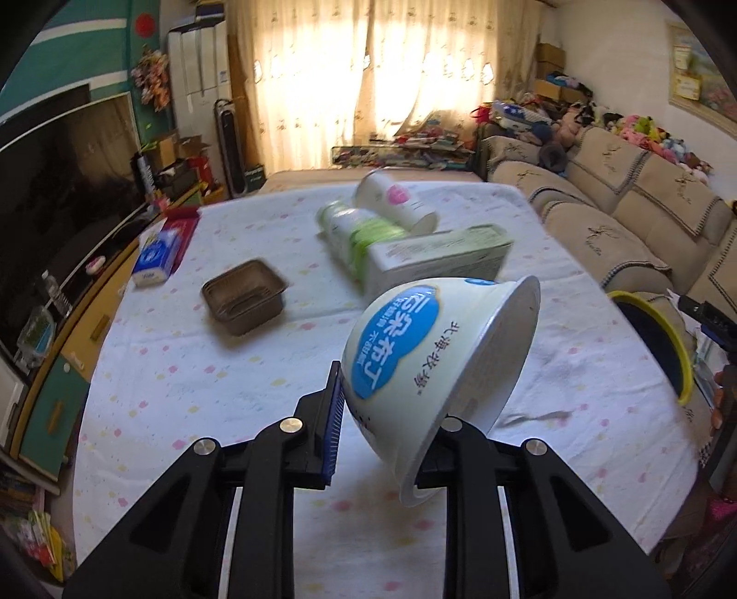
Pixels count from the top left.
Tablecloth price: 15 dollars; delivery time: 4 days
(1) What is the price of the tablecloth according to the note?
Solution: 15 dollars
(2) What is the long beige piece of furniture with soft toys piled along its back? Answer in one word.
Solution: Sofa
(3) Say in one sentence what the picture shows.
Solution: The picture shows a gripper holding a white container above a cloth-covered table in a cluttered living room.
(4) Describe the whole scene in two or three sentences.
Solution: A black gripper holds a tilted white container with a blue label over a table covered by a white, spotted cloth. Other containers, a box and a small brown tray sit on the table. Around it is a living room with a beige sofa, a large dark screen and bright curtains.
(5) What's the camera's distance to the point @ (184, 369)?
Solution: 195 millimetres.
